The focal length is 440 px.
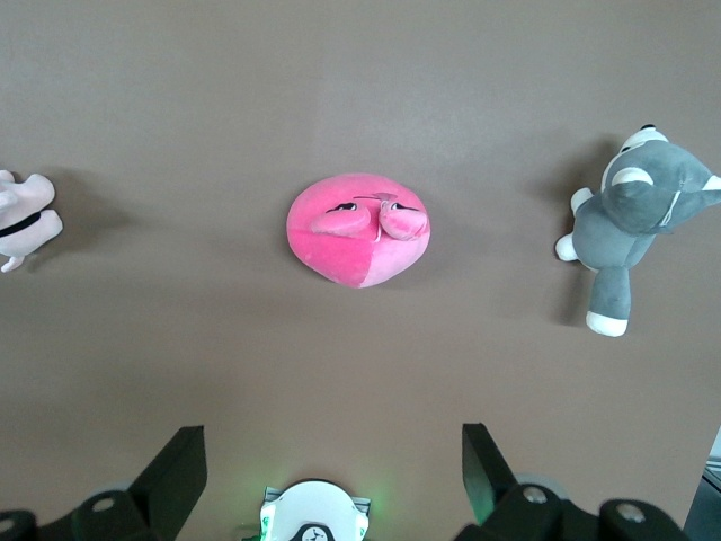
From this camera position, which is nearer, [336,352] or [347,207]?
[347,207]

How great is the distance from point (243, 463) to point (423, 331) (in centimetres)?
38.1

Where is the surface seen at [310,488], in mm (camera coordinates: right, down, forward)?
(-89, 365, 731)

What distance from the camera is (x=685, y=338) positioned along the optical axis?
2.329ft

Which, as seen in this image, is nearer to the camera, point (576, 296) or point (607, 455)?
point (576, 296)

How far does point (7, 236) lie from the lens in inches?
22.88

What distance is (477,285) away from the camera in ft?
2.239

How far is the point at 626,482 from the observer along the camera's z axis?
76.7 cm

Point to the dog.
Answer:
[630, 220]

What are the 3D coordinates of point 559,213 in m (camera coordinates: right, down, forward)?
(0.298, -0.089, 0.660)

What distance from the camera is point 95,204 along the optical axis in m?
0.638

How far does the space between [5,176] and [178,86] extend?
27.4 centimetres

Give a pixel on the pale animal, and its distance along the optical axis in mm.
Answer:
(23, 220), 590 mm

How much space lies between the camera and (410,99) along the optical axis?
2.029 ft

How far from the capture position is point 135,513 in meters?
0.101

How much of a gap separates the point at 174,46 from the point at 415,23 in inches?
13.12

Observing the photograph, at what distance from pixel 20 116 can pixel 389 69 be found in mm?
522

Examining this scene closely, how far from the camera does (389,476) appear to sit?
2.471 ft

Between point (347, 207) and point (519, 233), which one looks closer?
point (347, 207)

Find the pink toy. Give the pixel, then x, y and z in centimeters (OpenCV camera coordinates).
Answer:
[358,229], at (-0.5, -4.7, 48.1)
